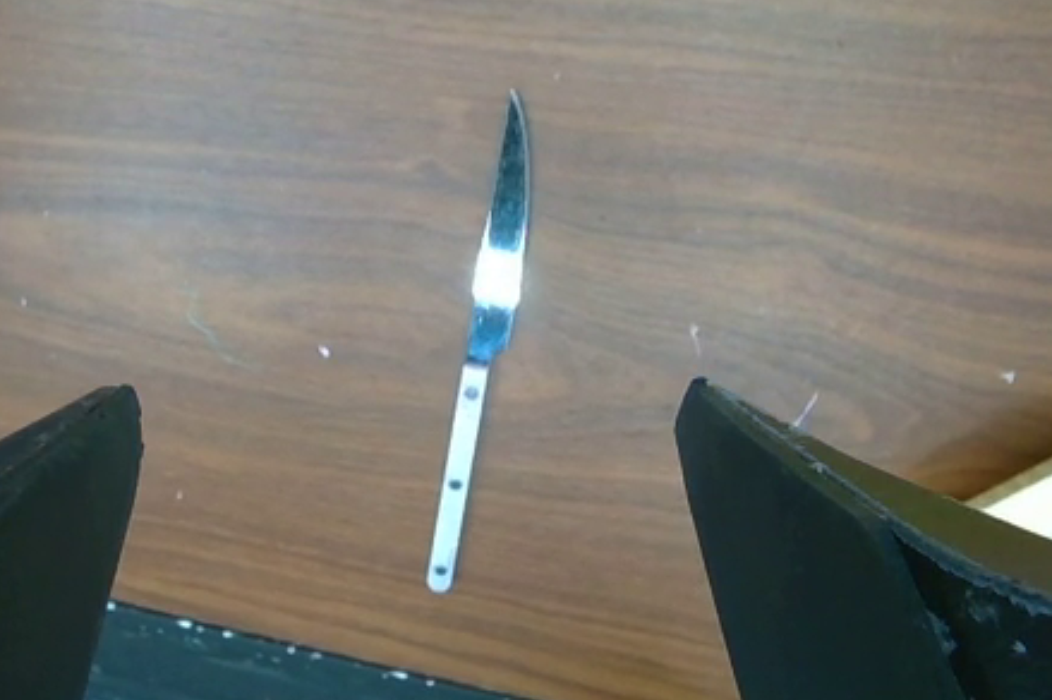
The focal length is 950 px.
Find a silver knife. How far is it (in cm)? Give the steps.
Pixel: (499, 267)
Opposite edges: (445, 590), (524, 117)
Size in pixels = √((524 - 445)² + (590 - 117)²) = 480 px
Physical size ≈ 22.6 cm
Distance = focal length · physical size / size in pixels = 950 · 22.6 / 480 = 44.7 cm
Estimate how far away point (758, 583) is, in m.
0.115
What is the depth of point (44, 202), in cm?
44.2
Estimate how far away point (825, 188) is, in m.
0.382
